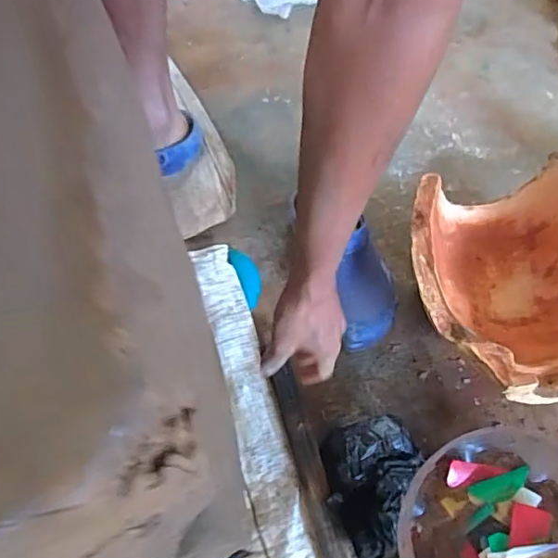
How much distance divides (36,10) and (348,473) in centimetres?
50.9

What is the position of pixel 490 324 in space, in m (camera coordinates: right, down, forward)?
(0.311, 0.068, 0.743)

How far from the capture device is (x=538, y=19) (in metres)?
1.05

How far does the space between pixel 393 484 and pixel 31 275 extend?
1.555 feet

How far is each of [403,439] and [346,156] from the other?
1.212ft

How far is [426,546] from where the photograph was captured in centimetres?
59.5

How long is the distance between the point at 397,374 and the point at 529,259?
269mm

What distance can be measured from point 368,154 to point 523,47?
0.84m

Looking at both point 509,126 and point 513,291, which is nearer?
point 513,291

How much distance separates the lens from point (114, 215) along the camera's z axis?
26.8 centimetres

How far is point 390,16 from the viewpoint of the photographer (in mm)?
318

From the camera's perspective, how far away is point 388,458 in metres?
0.59

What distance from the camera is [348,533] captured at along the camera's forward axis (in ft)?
1.97

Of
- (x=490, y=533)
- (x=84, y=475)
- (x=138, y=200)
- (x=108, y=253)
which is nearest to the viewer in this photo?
(x=84, y=475)

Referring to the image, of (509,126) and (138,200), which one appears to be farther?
(509,126)

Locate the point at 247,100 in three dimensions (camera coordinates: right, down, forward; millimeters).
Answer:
(-50, -320, 1065)

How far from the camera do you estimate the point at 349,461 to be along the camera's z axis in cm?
59.9

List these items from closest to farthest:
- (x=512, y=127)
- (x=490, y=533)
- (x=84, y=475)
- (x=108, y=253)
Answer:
1. (x=84, y=475)
2. (x=108, y=253)
3. (x=490, y=533)
4. (x=512, y=127)

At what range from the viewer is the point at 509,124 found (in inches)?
37.36

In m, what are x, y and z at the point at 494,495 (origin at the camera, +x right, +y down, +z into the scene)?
(0.273, 0.274, 0.610)

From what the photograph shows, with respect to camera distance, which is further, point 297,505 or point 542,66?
point 542,66

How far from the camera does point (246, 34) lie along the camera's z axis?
3.649 ft

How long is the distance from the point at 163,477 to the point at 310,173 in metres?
0.26
